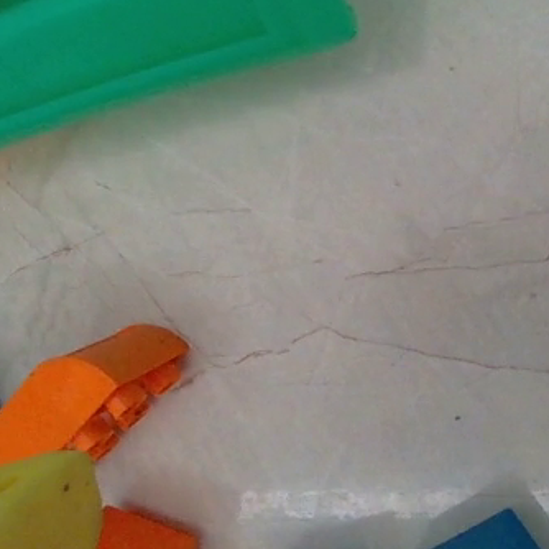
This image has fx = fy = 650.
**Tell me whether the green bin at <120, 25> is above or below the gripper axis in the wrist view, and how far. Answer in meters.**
up 0.055 meters

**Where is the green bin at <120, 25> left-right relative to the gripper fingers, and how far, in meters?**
left 0.047 meters

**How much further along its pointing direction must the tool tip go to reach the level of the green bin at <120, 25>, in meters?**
0.061 meters

